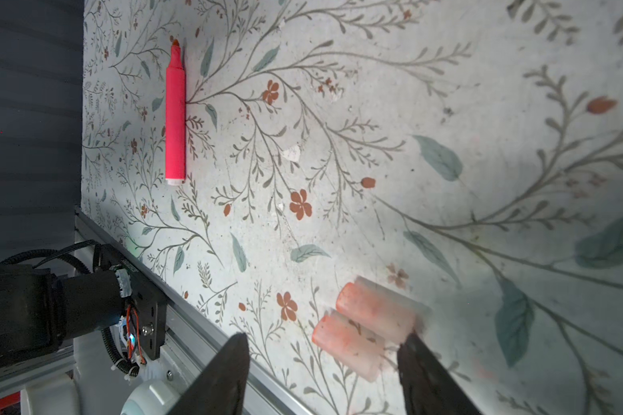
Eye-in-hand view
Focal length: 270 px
camera image wise should i go up or down to be aiming at the red pen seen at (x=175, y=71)
up
With respect to the gripper, is the red pen located on the left or on the right?
left
100 millimetres forward along the gripper axis — would that still leave it short of the red pen?
Yes
